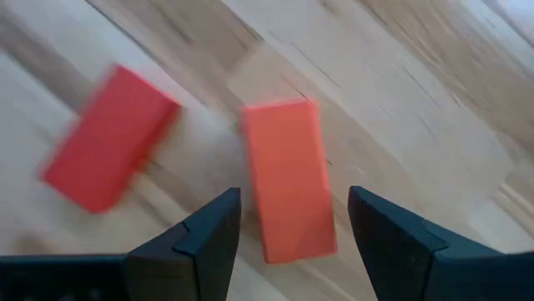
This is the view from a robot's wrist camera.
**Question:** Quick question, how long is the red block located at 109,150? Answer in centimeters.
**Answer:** 6.1 centimeters.

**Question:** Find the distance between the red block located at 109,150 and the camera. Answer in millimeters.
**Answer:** 116 millimeters.

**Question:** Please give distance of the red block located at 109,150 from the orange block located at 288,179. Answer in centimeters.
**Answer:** 7.9 centimeters.

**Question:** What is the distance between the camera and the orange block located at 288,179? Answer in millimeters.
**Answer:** 100 millimeters.

